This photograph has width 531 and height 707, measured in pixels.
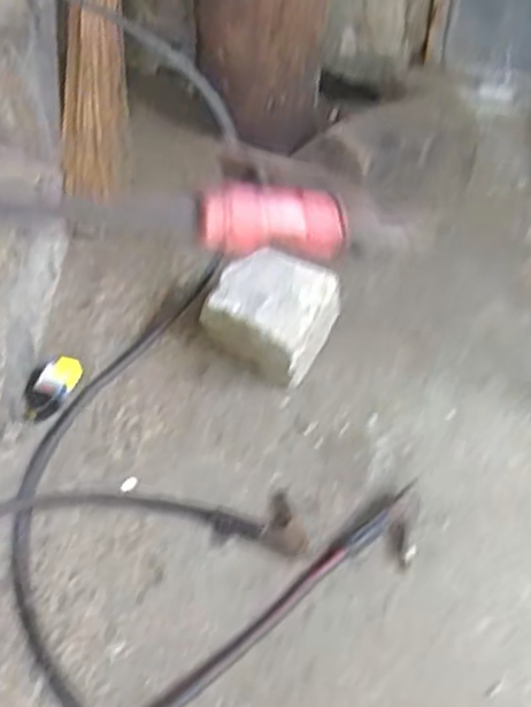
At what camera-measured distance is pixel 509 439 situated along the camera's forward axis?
1.013 metres

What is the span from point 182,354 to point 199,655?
1.280 ft

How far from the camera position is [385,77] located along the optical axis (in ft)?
4.477

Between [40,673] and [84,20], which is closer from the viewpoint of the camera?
[40,673]

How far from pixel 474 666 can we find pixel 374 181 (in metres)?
0.687

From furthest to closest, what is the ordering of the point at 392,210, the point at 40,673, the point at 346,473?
1. the point at 392,210
2. the point at 346,473
3. the point at 40,673

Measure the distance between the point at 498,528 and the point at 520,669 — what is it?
15.7cm

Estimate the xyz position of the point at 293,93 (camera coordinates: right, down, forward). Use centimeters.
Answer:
(4.5, -40.8, 126.7)

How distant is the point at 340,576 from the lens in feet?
3.049

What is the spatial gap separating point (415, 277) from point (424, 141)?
0.203 m

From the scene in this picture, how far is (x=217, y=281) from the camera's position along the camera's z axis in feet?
3.590

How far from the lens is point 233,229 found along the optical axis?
0.334 metres

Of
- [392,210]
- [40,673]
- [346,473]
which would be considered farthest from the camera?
[392,210]

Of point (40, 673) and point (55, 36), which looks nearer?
point (40, 673)

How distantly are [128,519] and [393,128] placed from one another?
65.4cm

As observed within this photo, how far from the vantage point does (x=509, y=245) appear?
1.216 metres

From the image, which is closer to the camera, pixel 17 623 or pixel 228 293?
pixel 17 623

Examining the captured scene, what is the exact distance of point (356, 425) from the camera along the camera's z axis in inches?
41.10

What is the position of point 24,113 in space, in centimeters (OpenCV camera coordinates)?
(-32.4, -32.5, 109.8)

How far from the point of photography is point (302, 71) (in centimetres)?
124.1

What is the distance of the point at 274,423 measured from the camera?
3.451ft

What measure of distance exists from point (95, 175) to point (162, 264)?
0.162 meters

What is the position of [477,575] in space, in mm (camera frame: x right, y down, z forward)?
(235, 243, 919)
